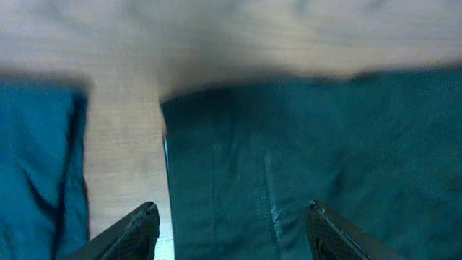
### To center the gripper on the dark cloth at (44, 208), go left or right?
To reach the dark cloth at (44, 208), the hand has to go left.

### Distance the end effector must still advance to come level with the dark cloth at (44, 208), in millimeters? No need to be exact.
The forward offset of the dark cloth at (44, 208) from the gripper's fingertips along the approach axis is 76 millimetres.

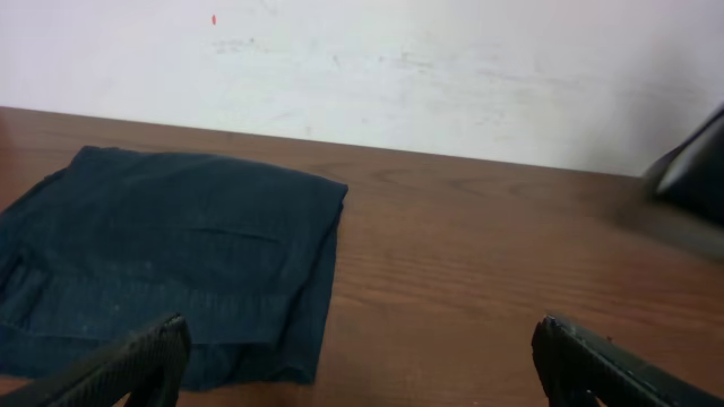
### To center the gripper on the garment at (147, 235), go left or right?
To reach the garment at (147, 235), the hand has to go left.

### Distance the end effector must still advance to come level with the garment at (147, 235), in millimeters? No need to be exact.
The forward offset of the garment at (147, 235) from the gripper's fingertips along the approach axis is 182 millimetres.

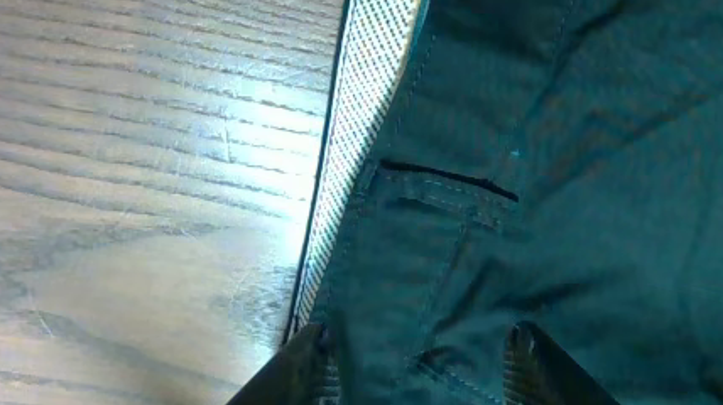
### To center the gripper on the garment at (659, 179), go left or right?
To reach the garment at (659, 179), the hand has to go right.

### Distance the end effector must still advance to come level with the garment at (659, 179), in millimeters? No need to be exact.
The forward offset of the garment at (659, 179) from the gripper's fingertips along the approach axis is 87 millimetres.

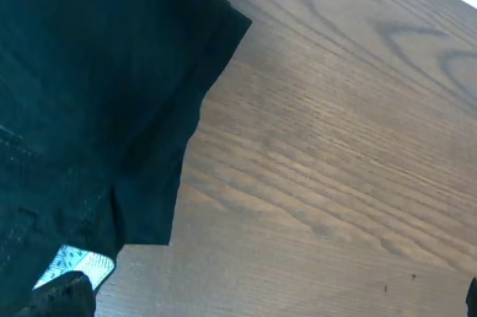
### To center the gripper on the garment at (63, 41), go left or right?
To reach the garment at (63, 41), the hand has to go left.

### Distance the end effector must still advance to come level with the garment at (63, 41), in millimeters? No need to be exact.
The forward offset of the garment at (63, 41) from the gripper's fingertips along the approach axis is 193 millimetres.

